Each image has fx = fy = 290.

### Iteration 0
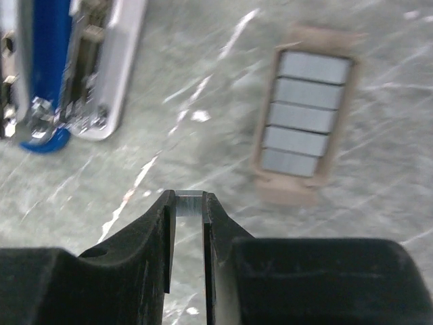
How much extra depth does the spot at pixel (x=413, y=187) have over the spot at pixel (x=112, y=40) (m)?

About 0.046 m


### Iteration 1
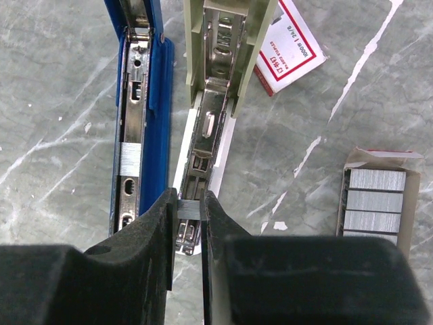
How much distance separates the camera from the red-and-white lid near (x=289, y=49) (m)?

About 0.173 m

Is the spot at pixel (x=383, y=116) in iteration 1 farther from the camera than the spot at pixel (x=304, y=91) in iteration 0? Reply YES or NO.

YES

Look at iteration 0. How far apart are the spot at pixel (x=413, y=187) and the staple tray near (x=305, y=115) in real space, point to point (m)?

About 0.084 m

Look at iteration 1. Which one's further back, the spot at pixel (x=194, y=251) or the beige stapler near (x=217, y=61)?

The spot at pixel (x=194, y=251)

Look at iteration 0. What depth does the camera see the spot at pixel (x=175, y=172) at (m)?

About 0.182 m

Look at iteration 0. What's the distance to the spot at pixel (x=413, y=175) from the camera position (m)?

About 0.182 m

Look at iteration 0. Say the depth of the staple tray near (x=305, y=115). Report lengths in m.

About 0.165 m

